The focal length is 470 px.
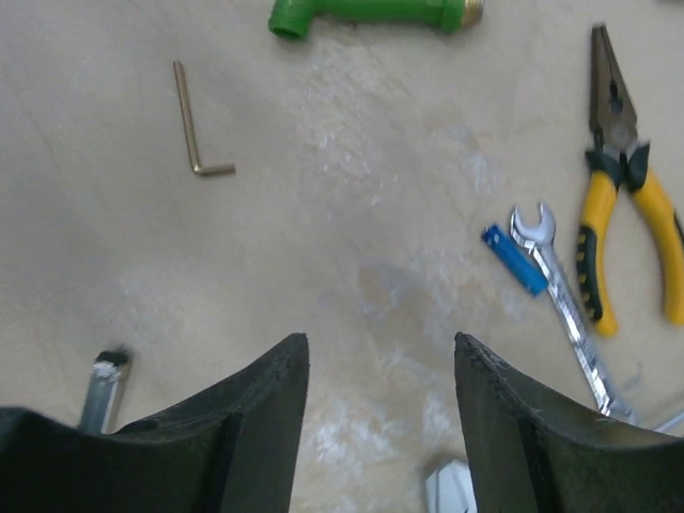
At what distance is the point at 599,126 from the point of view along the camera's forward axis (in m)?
0.227

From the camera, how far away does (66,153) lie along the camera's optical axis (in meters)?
0.254

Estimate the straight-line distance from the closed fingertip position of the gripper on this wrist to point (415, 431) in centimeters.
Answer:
11.6

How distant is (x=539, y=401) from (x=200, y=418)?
0.061 meters

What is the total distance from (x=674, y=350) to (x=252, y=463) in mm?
246

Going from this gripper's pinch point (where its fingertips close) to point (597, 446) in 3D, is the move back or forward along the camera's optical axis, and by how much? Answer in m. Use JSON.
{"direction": "back", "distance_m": 0.095}

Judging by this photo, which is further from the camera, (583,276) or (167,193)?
(167,193)

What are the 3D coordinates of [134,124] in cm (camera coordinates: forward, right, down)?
(25.2, -10.7, -6.8)

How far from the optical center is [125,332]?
25.0 centimetres

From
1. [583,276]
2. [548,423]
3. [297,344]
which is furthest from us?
[583,276]

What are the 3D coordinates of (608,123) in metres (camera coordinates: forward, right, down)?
(0.226, 0.137, -0.069)

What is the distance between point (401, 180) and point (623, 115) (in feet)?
0.392

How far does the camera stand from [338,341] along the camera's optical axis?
244 millimetres

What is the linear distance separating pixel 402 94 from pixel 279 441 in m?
0.194

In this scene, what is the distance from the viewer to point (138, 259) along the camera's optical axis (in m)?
0.251

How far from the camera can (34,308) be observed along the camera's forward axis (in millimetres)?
253

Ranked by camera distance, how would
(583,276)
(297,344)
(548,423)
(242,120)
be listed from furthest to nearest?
(242,120) > (583,276) > (297,344) > (548,423)

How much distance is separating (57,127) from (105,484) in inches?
10.11

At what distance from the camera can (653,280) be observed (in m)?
0.234

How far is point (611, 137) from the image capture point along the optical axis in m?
0.225

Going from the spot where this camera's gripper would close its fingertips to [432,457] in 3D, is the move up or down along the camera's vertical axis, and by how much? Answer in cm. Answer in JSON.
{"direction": "down", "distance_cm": 7.8}

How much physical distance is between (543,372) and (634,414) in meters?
0.053

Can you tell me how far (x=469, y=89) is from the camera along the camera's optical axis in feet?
0.793

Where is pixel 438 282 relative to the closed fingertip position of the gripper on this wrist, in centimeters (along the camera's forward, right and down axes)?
(9.4, 3.8, -1.4)

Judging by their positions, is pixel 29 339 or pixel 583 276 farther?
pixel 29 339

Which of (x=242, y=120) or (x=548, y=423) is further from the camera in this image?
(x=242, y=120)

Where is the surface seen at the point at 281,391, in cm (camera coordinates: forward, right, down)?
(10.7, -1.3, 3.1)
